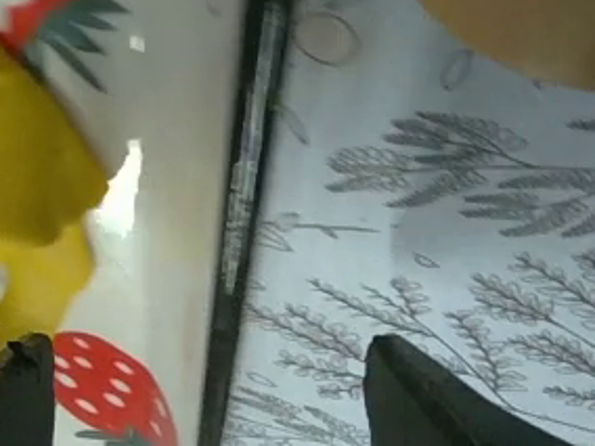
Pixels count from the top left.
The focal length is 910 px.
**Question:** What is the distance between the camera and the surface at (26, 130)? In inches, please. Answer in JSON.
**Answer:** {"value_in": 5.8}

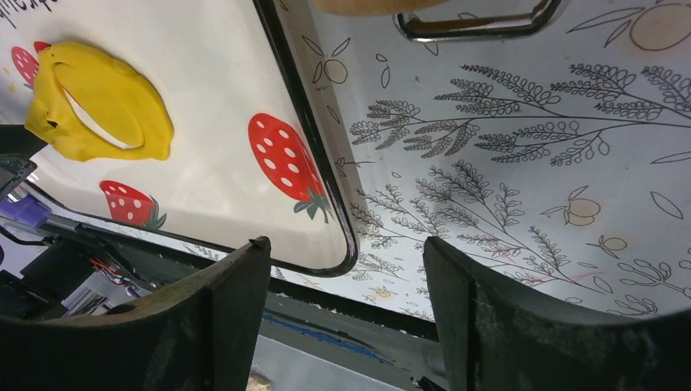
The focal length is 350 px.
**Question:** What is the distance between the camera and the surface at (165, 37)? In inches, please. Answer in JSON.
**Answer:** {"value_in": 5.7}

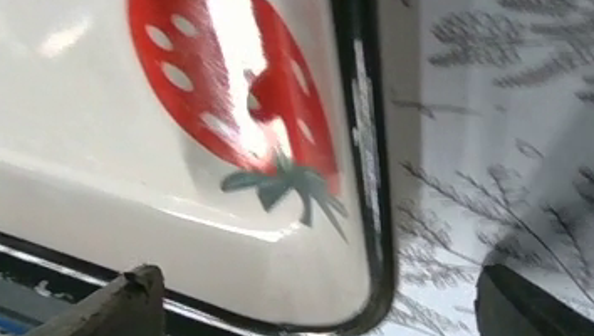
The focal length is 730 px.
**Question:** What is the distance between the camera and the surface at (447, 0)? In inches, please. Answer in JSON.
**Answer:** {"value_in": 4.0}

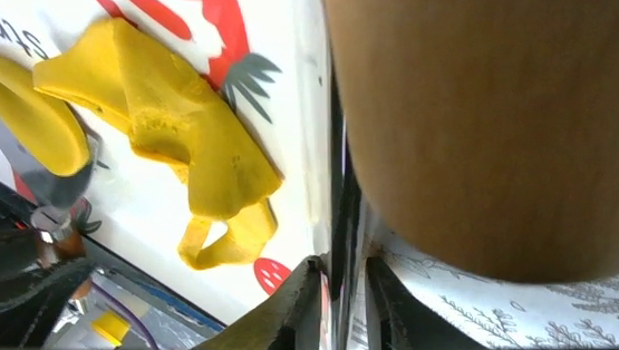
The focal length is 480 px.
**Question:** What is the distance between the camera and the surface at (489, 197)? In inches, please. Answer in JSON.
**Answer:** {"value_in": 2.1}

